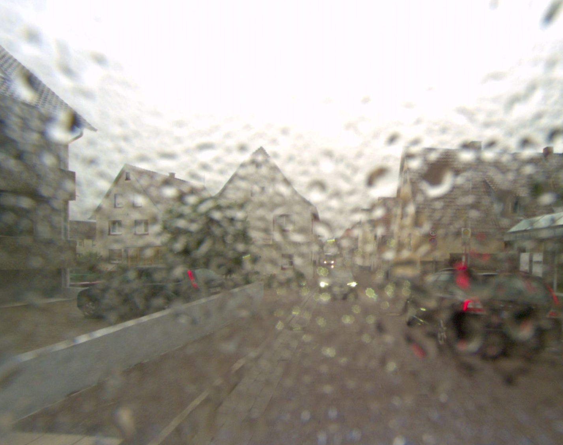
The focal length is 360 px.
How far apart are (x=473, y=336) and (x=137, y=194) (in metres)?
36.4

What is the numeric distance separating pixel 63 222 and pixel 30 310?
4425 millimetres

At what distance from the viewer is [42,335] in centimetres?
911

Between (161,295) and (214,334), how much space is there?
247cm

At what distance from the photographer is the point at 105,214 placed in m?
38.3

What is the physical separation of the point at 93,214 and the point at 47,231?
2348 cm

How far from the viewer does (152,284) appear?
10.3 metres

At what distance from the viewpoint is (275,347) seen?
7.07 meters

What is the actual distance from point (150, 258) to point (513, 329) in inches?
1213

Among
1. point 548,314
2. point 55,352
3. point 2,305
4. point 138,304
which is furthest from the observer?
point 2,305

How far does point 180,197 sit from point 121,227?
6.25 meters

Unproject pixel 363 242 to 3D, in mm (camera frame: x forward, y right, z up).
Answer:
(64249, 15206, -3686)

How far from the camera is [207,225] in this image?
11726 millimetres

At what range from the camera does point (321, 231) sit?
112 ft

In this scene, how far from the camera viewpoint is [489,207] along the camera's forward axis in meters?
23.3

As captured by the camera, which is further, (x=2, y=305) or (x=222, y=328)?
(x=2, y=305)

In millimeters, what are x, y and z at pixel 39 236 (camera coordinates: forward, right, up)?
(16480, -9761, -719)

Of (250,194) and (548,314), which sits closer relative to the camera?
(548,314)

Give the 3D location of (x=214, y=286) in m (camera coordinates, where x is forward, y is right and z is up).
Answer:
(10.01, -1.75, -1.78)

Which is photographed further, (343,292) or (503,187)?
(503,187)

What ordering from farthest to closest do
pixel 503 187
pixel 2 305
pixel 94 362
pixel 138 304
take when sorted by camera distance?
pixel 503 187 > pixel 2 305 > pixel 138 304 > pixel 94 362

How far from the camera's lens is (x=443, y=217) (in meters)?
23.0

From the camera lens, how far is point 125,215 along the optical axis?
37223 mm
